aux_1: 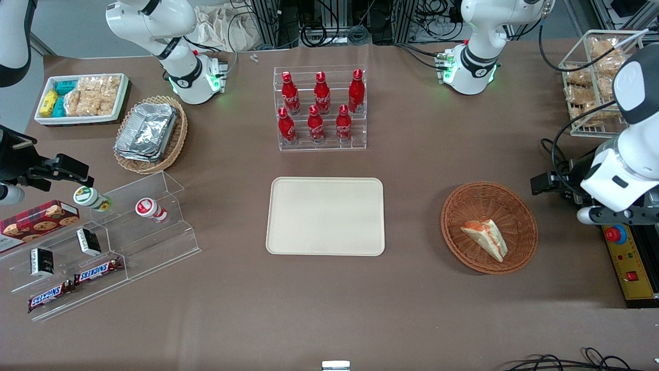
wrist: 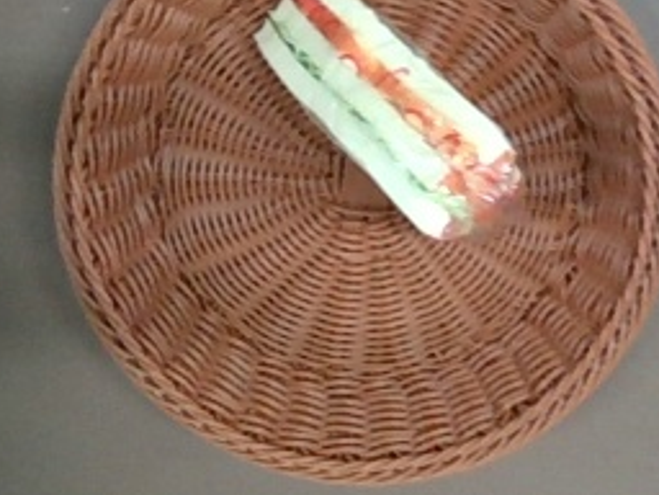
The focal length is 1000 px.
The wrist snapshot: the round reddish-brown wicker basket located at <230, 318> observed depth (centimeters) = 53.6
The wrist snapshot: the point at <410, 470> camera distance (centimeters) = 50.9
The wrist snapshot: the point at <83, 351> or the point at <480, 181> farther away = point at <83, 351>
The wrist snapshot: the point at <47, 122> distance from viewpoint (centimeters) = 52.4
